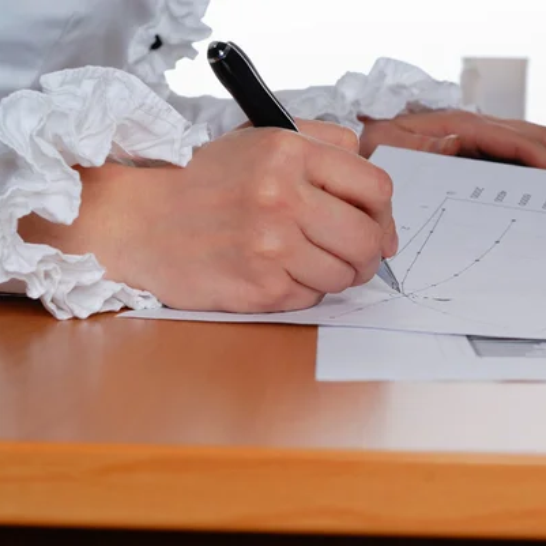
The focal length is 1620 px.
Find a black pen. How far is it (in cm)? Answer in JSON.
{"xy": [259, 104], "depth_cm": 64.4}
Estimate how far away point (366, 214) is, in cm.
62.1
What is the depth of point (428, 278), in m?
0.65
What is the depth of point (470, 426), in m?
0.49
